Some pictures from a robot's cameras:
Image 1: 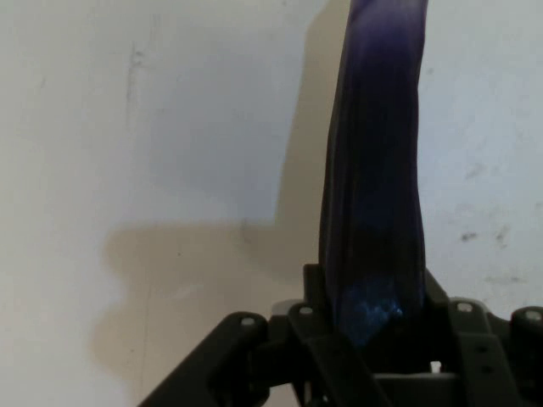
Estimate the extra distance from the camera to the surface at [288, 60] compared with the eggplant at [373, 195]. approx. 112 mm
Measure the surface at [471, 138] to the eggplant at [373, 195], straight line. approx. 130 mm
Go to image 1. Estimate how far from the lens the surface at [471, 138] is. approx. 261 mm
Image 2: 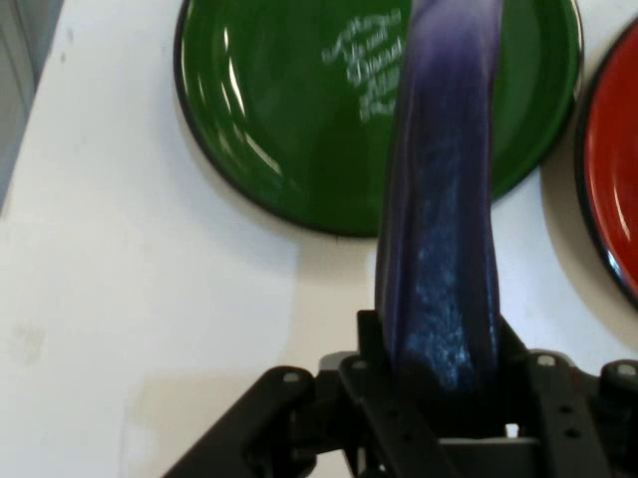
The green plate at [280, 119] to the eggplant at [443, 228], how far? approx. 228 mm
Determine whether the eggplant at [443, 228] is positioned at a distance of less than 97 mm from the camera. no
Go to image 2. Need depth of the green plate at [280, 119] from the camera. approx. 361 mm
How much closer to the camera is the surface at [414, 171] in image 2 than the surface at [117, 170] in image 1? 119 mm
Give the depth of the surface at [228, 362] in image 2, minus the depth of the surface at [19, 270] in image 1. 65 mm
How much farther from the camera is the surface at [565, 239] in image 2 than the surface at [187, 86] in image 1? 71 mm
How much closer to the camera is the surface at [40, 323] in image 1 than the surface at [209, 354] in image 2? 67 mm
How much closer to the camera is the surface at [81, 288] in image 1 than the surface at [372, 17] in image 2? 90 mm
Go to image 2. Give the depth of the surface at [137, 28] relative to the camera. approx. 380 mm
